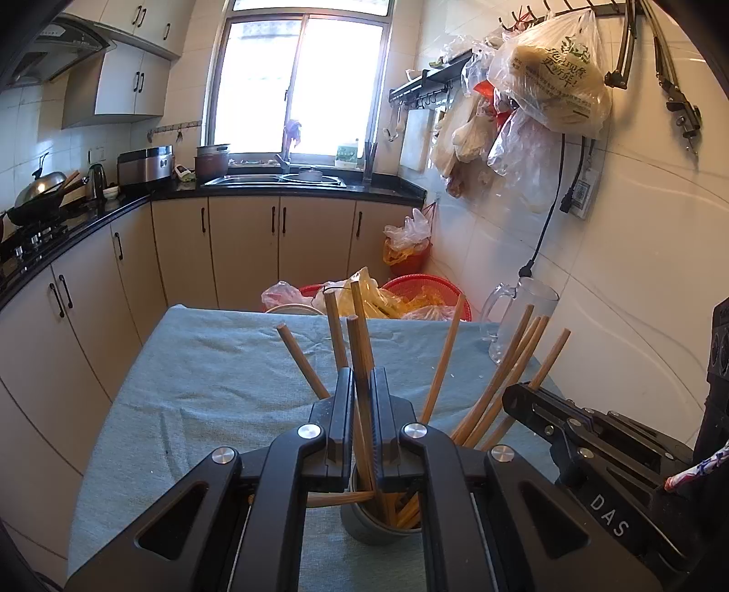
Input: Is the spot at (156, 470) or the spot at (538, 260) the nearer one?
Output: spot at (156, 470)
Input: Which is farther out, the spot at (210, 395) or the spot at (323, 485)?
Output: spot at (210, 395)
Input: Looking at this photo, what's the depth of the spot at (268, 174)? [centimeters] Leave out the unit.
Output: 149.2
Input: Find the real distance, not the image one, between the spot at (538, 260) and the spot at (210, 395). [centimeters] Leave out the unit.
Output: 73.9
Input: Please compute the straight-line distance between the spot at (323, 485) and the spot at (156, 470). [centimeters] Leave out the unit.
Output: 28.1
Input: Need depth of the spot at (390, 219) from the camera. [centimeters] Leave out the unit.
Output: 134.9
